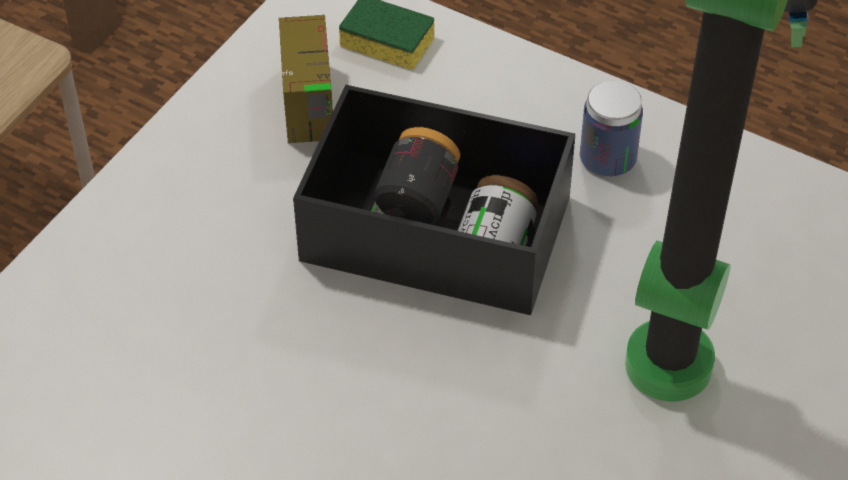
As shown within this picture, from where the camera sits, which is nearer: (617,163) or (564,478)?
(564,478)

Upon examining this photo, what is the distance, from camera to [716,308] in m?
1.99

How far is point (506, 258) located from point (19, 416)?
599mm

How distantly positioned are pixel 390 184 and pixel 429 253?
97 millimetres

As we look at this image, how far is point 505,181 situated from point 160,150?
485 millimetres

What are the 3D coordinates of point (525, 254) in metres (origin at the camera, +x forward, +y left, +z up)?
(2.071, -0.119, -0.017)

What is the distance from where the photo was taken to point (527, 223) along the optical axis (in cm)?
214.6

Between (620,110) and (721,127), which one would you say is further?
(620,110)

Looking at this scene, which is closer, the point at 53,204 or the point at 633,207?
the point at 633,207

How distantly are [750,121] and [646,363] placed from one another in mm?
1700

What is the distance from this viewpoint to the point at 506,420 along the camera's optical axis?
2058 mm

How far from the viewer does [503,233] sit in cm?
211.7

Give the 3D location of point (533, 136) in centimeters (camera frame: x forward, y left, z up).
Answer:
(220.2, -13.6, 12.9)

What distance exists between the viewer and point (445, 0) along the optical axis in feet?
12.82

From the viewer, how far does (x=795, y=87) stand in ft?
12.24

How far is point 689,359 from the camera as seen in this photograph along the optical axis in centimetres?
205.2

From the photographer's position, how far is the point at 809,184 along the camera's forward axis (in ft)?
7.52
